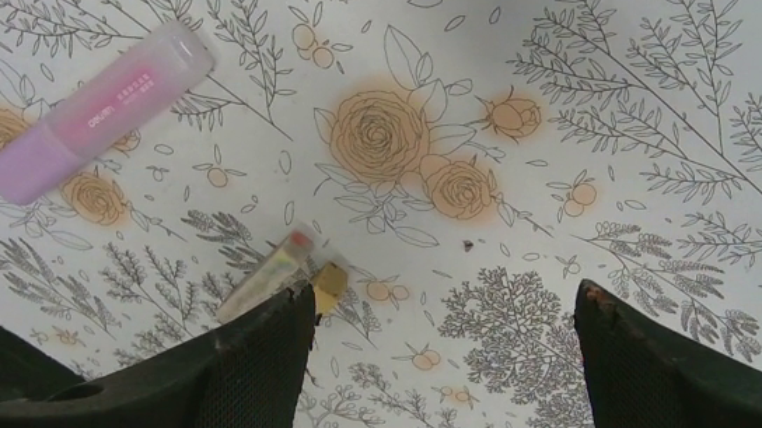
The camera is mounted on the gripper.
the pink marker at pixel (144, 81) side relative to gripper (left/right) ... left
the pink marker at pixel (144, 81) distance to camera (mm) ... 211
